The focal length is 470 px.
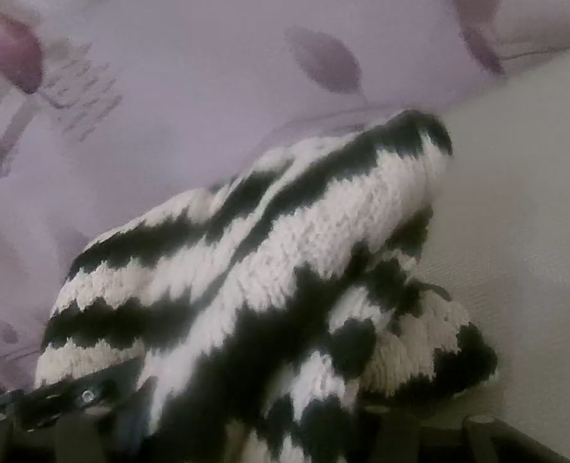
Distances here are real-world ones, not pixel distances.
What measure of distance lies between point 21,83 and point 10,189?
0.29 m

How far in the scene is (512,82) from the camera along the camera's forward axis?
0.38 m

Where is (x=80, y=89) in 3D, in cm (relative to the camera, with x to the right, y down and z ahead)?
(-22.9, -16.7, 49.0)

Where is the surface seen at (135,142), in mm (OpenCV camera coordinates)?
(-175, -108, 540)

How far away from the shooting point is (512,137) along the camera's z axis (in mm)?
309

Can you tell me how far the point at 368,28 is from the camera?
41.3cm

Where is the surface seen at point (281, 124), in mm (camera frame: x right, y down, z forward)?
(-3, -115, 503)

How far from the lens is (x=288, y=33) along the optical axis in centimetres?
43.6

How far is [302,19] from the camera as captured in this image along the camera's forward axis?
42.4 centimetres

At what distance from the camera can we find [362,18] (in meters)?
0.41

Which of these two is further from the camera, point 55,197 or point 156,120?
point 55,197

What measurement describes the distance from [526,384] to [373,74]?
35.4 centimetres

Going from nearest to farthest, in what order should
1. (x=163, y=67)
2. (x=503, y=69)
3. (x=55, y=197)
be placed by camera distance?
(x=503, y=69)
(x=163, y=67)
(x=55, y=197)

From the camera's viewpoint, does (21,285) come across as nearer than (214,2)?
No

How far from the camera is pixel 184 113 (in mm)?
510

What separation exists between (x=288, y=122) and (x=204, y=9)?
148mm

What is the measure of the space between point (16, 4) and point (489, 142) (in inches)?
19.25

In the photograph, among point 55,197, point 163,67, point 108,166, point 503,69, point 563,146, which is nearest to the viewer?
point 563,146

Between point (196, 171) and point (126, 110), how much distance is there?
0.11 m

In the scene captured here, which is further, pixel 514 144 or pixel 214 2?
pixel 214 2

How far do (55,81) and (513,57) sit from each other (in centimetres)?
47.6

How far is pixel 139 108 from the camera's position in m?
0.51

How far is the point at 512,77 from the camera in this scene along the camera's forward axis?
38.3cm
